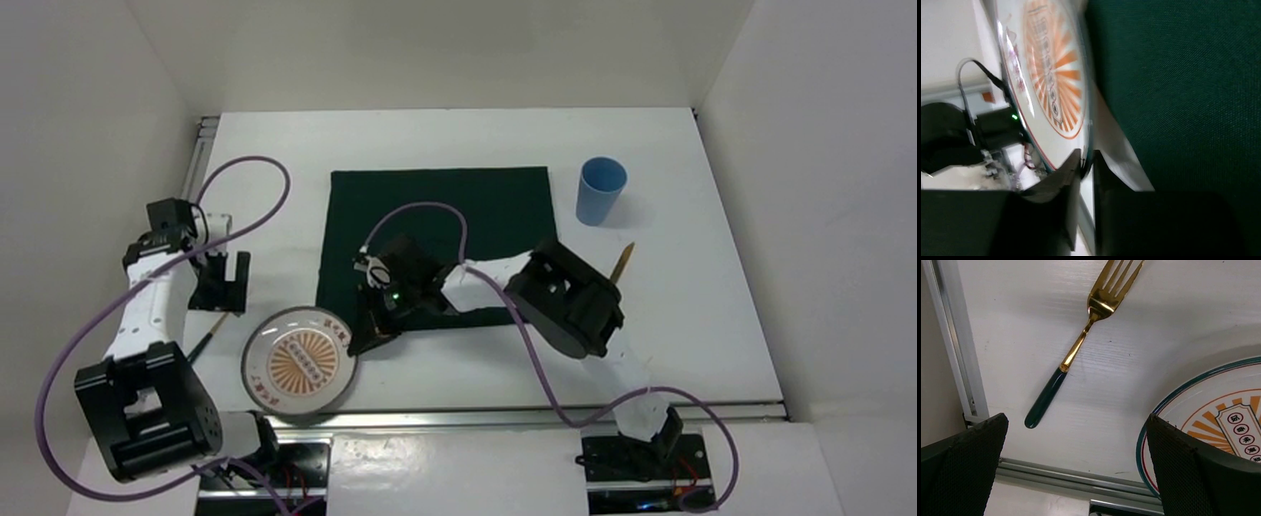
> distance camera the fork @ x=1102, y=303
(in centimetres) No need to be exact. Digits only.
18
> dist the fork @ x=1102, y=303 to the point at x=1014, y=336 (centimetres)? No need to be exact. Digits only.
8
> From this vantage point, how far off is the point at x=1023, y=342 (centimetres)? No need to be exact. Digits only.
21
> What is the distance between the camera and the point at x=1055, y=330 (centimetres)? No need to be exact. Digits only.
20
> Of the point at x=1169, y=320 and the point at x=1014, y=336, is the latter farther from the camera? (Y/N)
Y
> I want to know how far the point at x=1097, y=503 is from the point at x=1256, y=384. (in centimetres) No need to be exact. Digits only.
22
